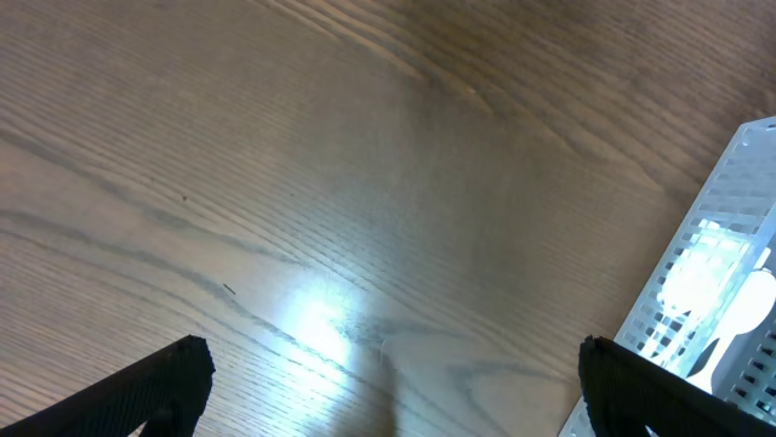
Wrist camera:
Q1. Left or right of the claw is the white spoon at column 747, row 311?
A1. right

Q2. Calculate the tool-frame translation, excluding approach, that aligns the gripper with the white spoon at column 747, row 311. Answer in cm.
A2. right: 29.7 cm, then down: 13.9 cm

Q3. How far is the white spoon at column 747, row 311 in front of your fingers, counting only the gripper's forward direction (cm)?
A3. 18.7 cm

